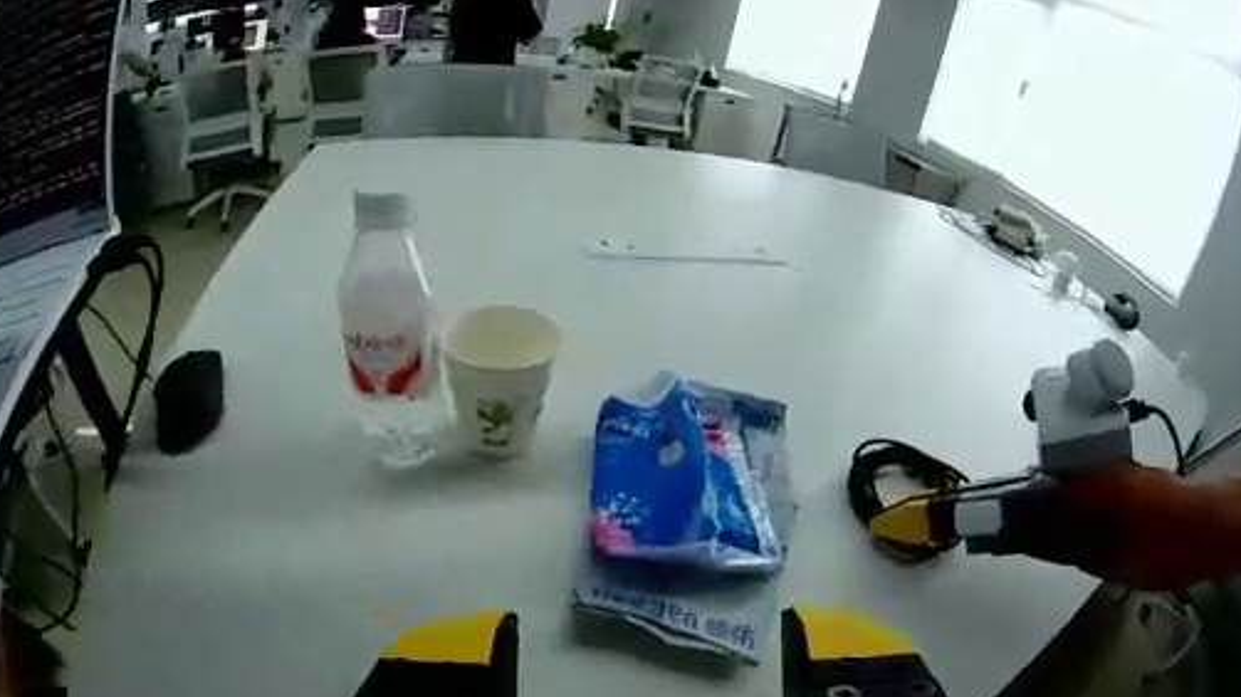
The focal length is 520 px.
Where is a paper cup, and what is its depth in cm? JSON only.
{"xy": [500, 347], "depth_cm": 31.4}
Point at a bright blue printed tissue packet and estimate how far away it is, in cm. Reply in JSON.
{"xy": [688, 451], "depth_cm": 31.4}
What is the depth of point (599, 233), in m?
0.652
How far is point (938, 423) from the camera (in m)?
0.468
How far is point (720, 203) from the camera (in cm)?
86.5
